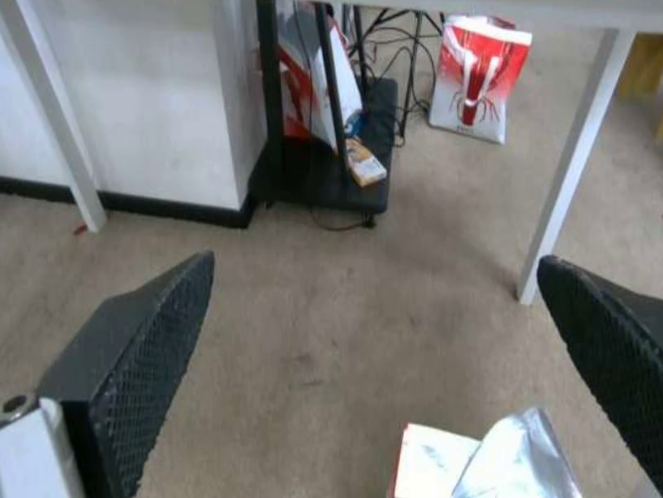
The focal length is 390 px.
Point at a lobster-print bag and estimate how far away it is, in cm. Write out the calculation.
Location: (484, 51)
Edges: (438, 65), (513, 85)
Apparent span = sqrt((513 - 438)^2 + (85 - 65)^2) = 78 px
Real span: about 26.2 cm
Depth = focal length * real span / apparent span = 390 * 26.2 / 78 = 131.0 cm
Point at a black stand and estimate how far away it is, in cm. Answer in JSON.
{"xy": [297, 171], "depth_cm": 118.8}
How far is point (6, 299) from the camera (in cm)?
96.5
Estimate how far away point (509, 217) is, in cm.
120.9
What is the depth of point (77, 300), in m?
0.97
